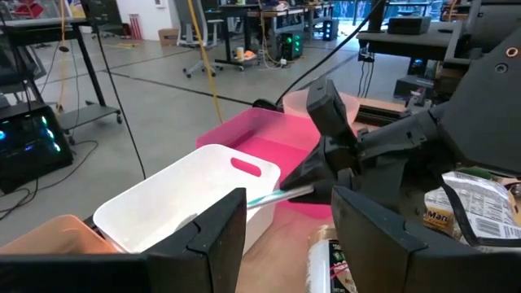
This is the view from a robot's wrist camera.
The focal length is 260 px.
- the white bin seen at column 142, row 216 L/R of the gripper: left
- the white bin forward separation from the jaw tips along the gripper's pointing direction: 18.1 cm
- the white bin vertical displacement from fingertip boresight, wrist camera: down 13.4 cm
